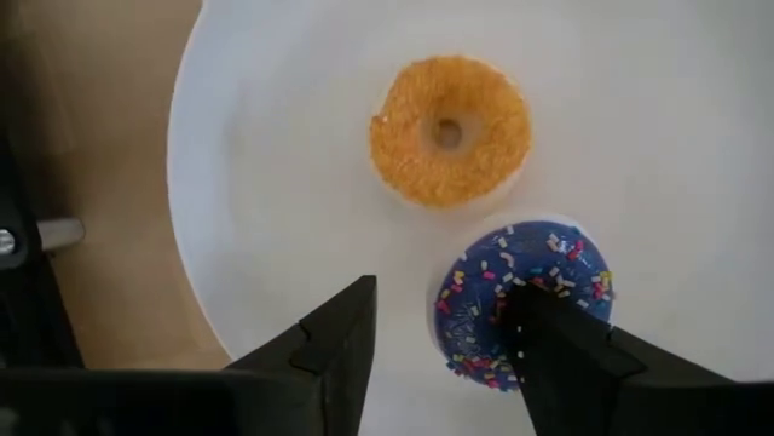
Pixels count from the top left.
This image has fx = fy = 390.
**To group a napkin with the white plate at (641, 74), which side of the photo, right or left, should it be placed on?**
right

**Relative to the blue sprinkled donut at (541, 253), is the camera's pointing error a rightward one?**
no

